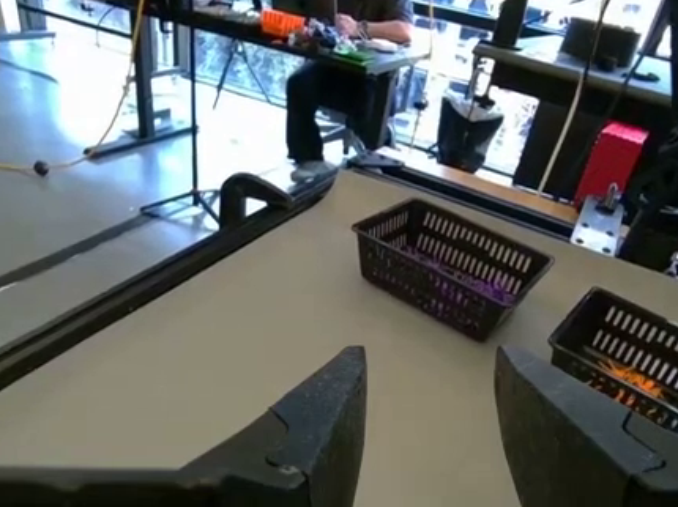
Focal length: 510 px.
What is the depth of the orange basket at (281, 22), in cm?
191.9
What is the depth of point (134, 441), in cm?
29.6
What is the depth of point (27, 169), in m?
2.417
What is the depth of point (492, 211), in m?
0.664
